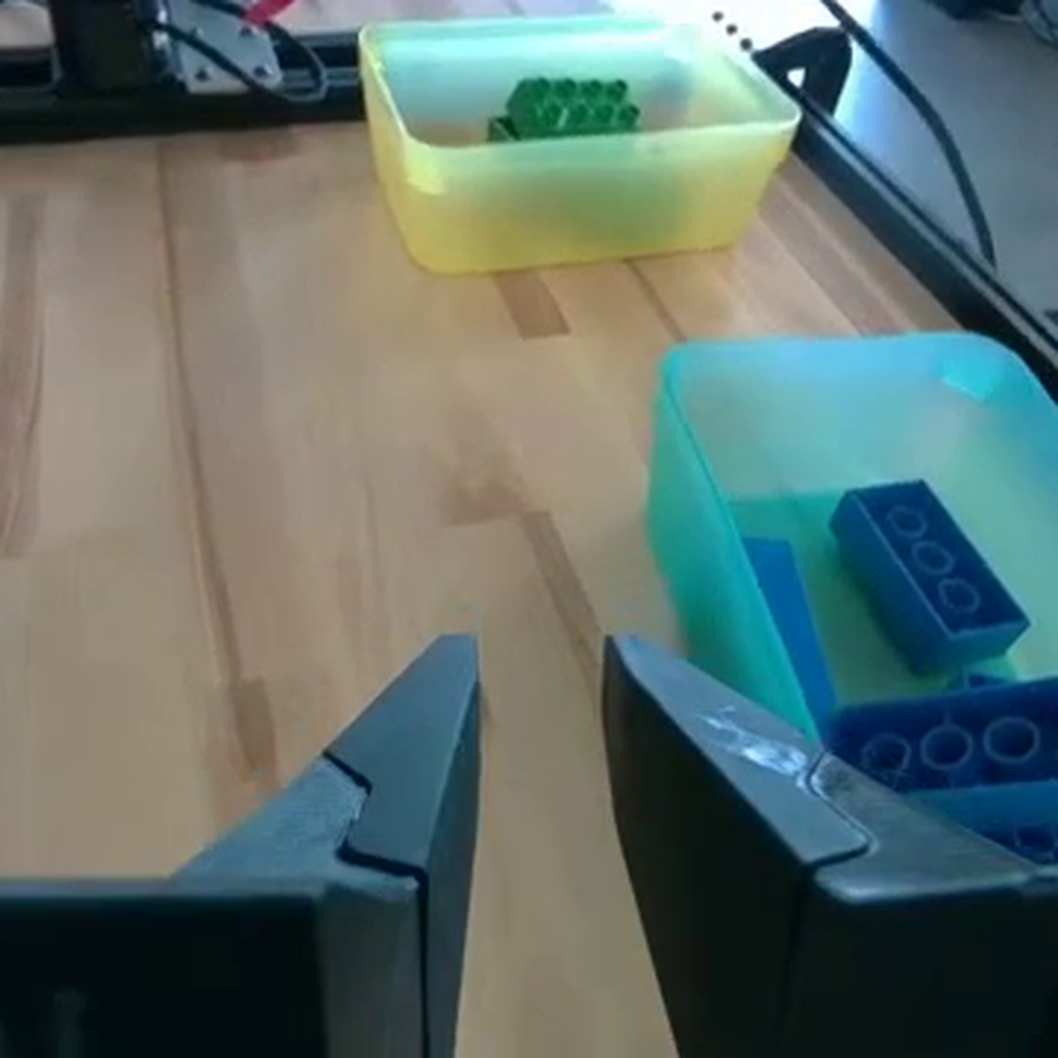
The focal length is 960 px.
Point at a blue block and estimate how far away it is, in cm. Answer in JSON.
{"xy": [950, 615], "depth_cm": 30.0}
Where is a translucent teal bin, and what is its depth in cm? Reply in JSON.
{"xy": [792, 421], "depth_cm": 33.6}
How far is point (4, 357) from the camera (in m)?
0.383
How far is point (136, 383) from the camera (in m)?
0.379
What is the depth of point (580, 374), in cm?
40.1
